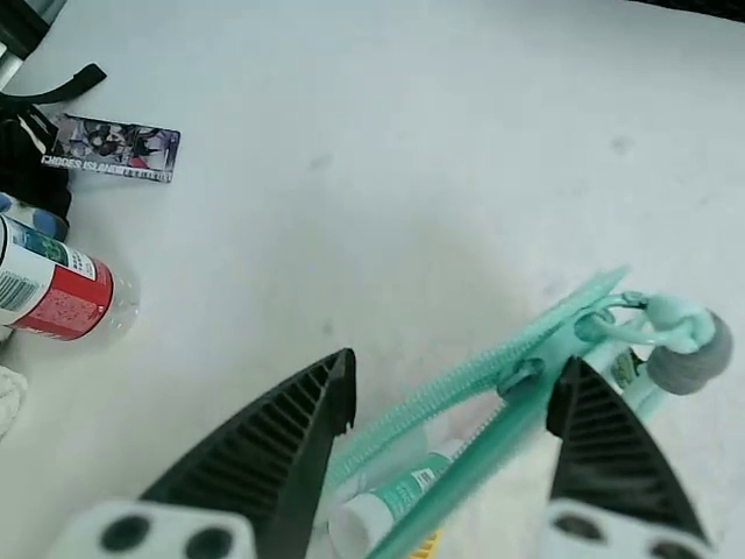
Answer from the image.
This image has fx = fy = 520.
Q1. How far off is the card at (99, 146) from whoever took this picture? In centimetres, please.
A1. 41.3 centimetres.

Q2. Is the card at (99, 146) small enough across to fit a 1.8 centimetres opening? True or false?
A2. False.

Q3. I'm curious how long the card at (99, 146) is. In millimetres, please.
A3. 91 millimetres.

